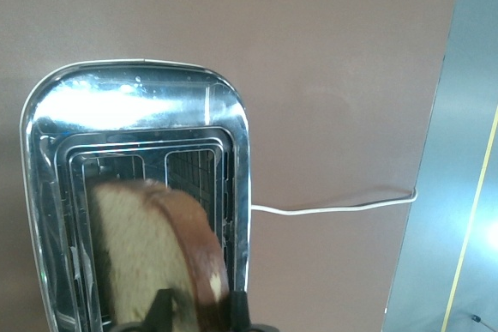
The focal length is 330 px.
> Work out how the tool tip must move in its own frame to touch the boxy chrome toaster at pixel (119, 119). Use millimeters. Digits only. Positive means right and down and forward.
(-54, -98, 52)
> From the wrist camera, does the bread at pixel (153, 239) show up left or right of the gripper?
left
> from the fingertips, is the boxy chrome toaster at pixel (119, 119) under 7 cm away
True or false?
False.
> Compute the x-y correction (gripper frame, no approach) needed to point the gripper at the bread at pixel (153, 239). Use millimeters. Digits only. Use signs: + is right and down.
(-25, -34)
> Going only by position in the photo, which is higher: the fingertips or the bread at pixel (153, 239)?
The bread at pixel (153, 239).
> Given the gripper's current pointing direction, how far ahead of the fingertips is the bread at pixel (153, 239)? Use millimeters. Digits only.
6
